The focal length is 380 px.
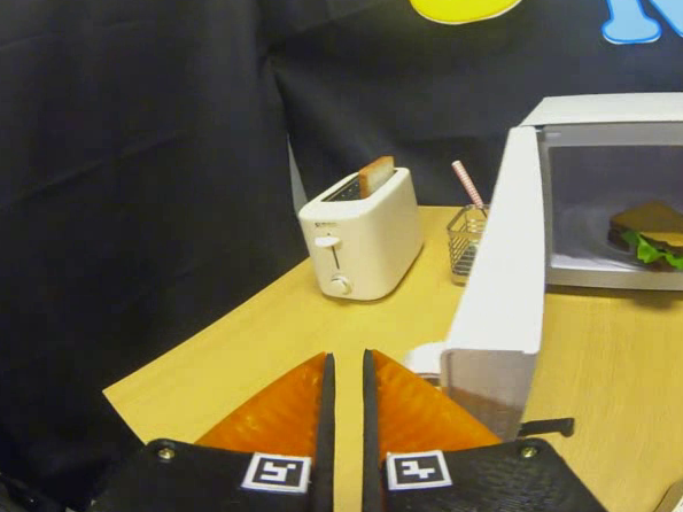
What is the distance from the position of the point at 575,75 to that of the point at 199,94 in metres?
0.806

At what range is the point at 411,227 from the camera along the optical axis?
0.568 meters

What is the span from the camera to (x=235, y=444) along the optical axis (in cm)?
8.4

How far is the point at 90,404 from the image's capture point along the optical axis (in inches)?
27.90

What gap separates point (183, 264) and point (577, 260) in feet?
2.611

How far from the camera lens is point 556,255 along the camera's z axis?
1.387ft

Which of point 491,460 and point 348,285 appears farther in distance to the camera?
point 348,285

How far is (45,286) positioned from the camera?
61.4 centimetres

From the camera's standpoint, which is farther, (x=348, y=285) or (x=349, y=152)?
(x=349, y=152)

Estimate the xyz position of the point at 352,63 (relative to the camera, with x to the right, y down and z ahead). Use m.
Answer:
(0.024, -0.503, 0.758)

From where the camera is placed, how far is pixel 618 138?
275 millimetres

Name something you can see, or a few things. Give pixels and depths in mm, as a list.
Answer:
- sandwich [660,234]: 312 mm
- counter [639,378]: 256 mm

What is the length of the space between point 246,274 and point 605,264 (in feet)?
2.693

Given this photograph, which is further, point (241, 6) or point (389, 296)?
point (241, 6)

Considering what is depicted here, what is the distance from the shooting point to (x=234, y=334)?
0.537m

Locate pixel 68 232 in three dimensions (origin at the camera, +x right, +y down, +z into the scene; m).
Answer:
(-0.569, -0.034, 0.634)

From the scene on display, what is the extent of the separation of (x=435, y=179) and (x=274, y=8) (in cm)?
67.6

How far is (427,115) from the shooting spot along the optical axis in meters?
0.726
